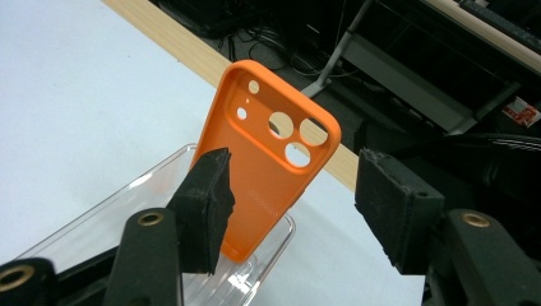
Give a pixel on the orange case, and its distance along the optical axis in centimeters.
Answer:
[268,172], 17.5 centimeters

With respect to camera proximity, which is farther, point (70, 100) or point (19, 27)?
point (19, 27)

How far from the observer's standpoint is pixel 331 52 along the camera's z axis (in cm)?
189.8

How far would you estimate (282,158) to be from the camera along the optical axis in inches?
6.64

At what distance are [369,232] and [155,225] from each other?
0.945 feet

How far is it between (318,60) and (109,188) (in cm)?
185.2

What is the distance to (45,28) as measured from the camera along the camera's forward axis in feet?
1.084

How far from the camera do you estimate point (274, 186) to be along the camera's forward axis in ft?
0.578

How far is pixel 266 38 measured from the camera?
6.143ft

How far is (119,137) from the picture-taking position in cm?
27.3

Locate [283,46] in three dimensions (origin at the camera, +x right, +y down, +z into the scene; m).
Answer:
(0.095, -0.718, 1.875)

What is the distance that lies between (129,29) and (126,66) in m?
0.086

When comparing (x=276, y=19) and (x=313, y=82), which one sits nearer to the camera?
(x=313, y=82)

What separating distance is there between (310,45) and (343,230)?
191.1 cm

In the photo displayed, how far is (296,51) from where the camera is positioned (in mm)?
1889

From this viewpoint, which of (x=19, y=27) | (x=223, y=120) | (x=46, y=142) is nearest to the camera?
(x=223, y=120)

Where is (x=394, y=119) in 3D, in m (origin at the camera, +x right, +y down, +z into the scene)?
(0.816, -0.217, 1.806)

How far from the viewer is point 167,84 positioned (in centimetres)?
34.4
